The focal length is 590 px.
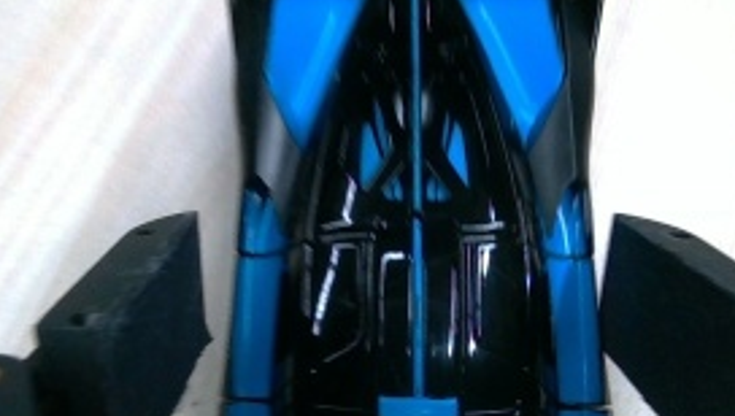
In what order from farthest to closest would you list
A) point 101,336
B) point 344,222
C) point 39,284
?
1. point 39,284
2. point 344,222
3. point 101,336

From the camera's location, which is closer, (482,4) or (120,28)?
(482,4)

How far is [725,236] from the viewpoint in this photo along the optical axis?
12.5 centimetres

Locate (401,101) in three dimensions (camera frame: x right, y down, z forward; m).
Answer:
(0.006, -0.018, 0.101)

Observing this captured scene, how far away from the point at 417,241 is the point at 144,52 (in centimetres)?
9.1

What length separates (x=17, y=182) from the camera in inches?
5.14

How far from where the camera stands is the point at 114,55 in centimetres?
13.8

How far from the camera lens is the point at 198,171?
5.14 inches

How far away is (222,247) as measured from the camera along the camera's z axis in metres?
0.13

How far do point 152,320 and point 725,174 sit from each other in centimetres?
12.1

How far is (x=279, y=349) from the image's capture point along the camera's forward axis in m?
0.09

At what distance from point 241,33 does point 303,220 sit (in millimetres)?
40

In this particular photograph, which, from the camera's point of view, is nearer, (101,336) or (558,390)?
(101,336)

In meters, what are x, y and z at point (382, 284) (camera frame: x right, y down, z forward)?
(0.002, 0.011, 0.084)

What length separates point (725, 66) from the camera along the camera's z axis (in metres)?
0.14

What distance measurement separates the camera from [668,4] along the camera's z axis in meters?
0.14

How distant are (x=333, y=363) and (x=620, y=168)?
0.267 ft

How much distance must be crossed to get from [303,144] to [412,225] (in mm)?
27

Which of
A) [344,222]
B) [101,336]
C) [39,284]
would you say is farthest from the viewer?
[39,284]

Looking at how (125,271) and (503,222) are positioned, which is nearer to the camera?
(125,271)

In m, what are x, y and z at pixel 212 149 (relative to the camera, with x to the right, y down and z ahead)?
(-0.035, -0.013, 0.132)

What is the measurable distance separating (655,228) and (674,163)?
5.2cm

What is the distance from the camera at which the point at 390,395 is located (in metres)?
0.08
